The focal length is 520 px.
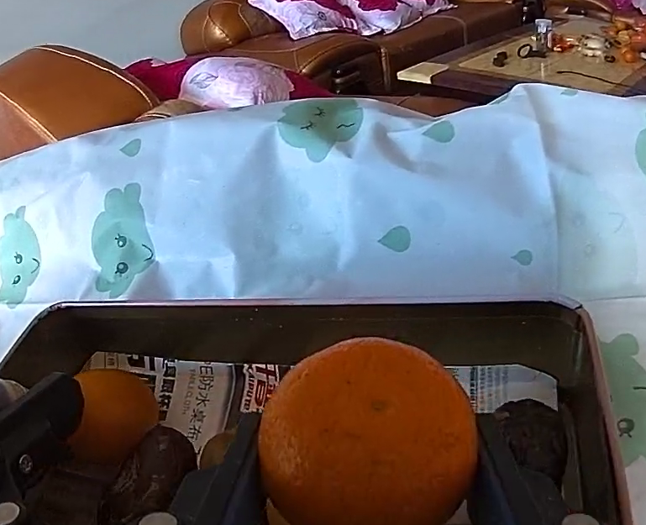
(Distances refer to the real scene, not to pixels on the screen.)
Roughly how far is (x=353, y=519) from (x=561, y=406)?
3.90 inches

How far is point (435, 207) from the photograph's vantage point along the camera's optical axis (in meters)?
0.218

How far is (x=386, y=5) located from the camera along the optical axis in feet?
7.933

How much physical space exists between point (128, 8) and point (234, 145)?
247.0 cm

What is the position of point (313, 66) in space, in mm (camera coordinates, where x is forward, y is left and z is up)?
(1890, 44, 754)

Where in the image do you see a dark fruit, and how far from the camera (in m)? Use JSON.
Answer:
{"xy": [532, 424], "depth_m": 0.128}

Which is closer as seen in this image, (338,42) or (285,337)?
(285,337)

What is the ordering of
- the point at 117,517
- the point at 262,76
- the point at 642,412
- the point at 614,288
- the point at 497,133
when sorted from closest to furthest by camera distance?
the point at 117,517 < the point at 642,412 < the point at 614,288 < the point at 497,133 < the point at 262,76

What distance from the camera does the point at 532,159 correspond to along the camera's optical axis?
8.23 inches

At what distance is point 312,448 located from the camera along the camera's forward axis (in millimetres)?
93

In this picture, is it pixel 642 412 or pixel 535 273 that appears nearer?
pixel 642 412

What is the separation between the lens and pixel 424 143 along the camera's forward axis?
224 mm

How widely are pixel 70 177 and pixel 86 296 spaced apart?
7.7 centimetres

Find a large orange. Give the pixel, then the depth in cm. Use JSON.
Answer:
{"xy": [370, 431], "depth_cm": 9.3}

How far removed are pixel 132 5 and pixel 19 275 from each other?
7.959 feet

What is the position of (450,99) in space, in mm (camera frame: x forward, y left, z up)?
(1468, -377, 495)

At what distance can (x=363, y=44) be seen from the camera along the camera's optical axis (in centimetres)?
206.7

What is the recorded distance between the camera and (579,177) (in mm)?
201

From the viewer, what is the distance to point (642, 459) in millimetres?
135
